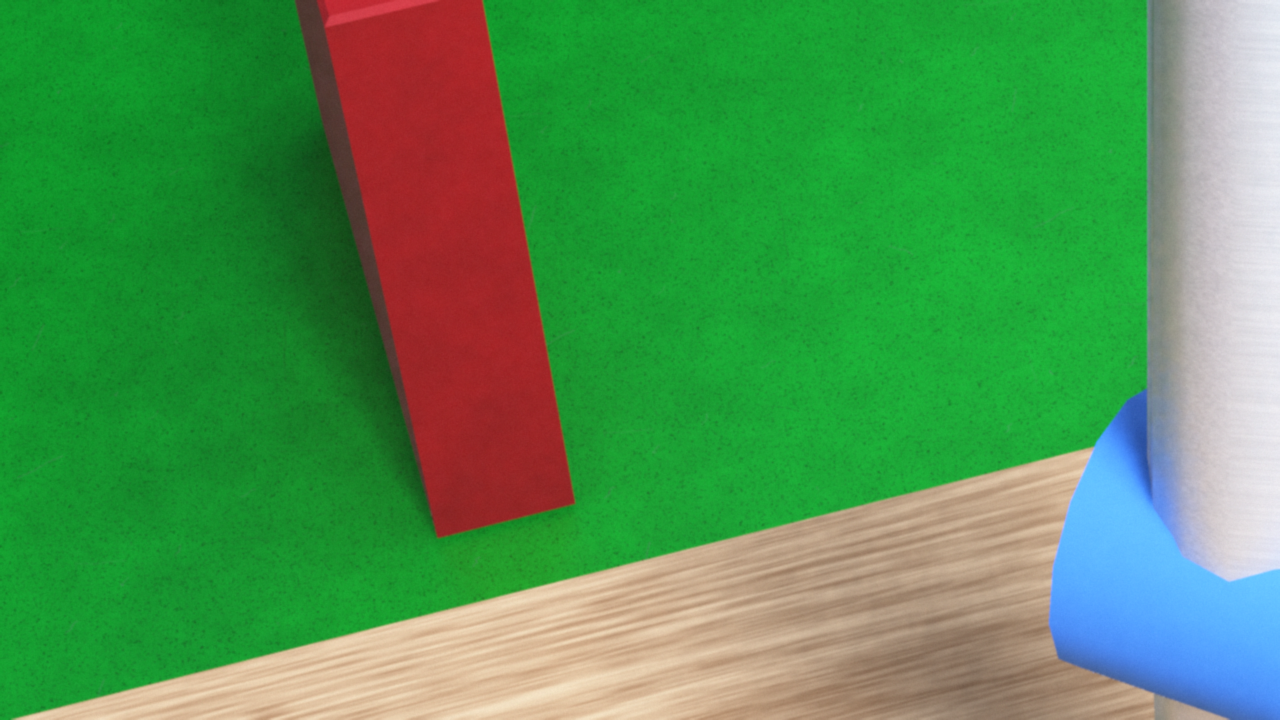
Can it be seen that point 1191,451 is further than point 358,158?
No

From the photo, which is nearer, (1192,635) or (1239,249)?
(1239,249)

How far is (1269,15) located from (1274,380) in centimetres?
8.0

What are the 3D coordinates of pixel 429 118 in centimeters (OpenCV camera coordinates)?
(-12.1, -13.9, 214.0)

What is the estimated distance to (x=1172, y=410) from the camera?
698mm

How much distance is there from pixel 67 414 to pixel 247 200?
23.4 centimetres

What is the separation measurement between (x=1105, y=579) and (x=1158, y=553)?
12mm

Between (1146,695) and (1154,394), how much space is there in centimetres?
28.0

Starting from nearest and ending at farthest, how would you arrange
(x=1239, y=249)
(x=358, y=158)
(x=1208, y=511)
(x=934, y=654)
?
1. (x=1239, y=249)
2. (x=1208, y=511)
3. (x=934, y=654)
4. (x=358, y=158)

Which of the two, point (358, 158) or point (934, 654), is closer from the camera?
point (934, 654)

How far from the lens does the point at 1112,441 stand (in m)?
0.73

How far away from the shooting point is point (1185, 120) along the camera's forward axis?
652 mm

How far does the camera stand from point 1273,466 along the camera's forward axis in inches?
27.25

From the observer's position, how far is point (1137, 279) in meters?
2.46

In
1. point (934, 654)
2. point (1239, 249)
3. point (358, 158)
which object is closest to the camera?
point (1239, 249)

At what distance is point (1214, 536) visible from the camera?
0.71 m

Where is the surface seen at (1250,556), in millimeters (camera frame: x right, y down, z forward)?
(116, 37, 707)

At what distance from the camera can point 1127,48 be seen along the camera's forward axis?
2.64 m

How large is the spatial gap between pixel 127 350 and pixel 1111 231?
0.67 meters

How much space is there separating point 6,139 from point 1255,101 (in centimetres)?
216.0

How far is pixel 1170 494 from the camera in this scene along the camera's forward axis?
71.2cm

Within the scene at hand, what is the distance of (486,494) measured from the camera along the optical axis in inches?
92.11

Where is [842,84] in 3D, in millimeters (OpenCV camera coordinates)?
(144, -196, 2652)
